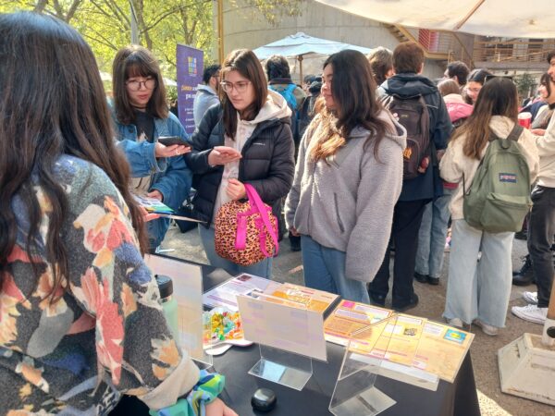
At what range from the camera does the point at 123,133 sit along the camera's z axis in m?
2.27

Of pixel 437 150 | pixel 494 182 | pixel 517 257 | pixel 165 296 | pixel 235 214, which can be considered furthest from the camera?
pixel 517 257

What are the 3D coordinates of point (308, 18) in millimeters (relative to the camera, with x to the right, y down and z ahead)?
(1159, -7107, 15719)

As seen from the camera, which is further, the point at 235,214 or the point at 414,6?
the point at 414,6

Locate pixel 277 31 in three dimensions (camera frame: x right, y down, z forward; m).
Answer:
(0.02, -6.68, 15.95)

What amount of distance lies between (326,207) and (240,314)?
979 mm

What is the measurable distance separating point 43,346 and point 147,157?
1.38m

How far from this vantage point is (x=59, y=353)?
0.84 metres

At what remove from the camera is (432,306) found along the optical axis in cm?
346

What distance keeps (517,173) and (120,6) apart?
1473cm

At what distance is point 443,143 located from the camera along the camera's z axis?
3.17 meters

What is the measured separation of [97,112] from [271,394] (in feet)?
2.82

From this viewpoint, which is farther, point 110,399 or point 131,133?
point 131,133

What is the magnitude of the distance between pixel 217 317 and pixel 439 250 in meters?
2.80

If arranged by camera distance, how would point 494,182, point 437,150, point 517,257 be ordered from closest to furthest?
point 494,182 → point 437,150 → point 517,257

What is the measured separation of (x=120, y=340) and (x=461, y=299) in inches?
108

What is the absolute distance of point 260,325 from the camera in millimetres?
1269

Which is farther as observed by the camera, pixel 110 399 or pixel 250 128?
pixel 250 128

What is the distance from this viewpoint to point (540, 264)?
3125mm

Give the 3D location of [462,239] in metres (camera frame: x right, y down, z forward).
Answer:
(1.28, 0.22, 2.93)

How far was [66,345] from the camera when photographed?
0.85m

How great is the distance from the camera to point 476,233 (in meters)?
2.87

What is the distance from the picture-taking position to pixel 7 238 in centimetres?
73
